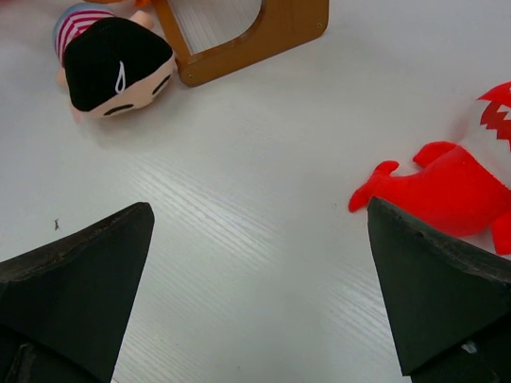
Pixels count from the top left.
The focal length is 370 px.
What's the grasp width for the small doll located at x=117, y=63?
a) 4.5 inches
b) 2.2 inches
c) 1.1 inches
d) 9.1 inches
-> a)
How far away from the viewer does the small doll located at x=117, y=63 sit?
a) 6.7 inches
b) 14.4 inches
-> b)
